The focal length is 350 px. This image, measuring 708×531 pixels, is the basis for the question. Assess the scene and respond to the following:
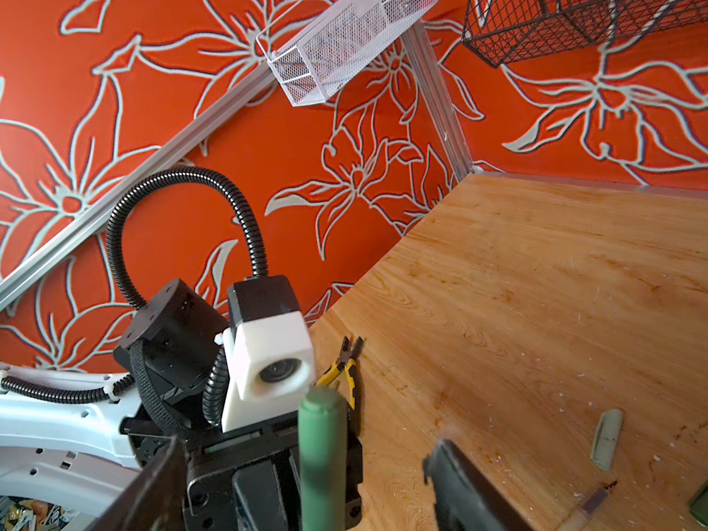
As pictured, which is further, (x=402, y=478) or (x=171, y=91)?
(x=171, y=91)

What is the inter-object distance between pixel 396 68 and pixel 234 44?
342 mm

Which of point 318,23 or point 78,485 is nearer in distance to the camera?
point 78,485

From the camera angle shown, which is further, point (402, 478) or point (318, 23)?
point (318, 23)

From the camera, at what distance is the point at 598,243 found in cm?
55.8

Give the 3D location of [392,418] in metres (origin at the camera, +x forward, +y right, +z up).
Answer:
(0.514, 0.051, -0.205)

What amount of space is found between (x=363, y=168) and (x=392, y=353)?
38.0 centimetres

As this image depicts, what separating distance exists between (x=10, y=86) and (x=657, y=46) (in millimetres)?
874

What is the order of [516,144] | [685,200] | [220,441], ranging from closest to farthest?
1. [220,441]
2. [685,200]
3. [516,144]

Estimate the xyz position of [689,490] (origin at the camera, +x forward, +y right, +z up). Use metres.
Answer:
(0.344, 0.283, -0.180)

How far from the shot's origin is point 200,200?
0.610 metres

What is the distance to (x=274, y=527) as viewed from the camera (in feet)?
0.505

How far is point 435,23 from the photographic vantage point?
693 mm

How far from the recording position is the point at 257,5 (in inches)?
22.72

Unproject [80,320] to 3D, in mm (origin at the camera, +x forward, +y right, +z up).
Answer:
(561, -486, -91)

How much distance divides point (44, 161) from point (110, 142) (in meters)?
0.098

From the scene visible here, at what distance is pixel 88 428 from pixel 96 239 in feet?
1.306

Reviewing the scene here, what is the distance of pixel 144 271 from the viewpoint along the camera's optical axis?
1.943 feet

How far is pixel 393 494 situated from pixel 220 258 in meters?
0.469

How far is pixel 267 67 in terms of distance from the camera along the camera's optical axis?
1.943 feet

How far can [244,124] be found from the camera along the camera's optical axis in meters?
0.617

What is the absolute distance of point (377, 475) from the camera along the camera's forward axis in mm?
467

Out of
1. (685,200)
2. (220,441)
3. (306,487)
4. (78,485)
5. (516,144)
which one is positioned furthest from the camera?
(516,144)
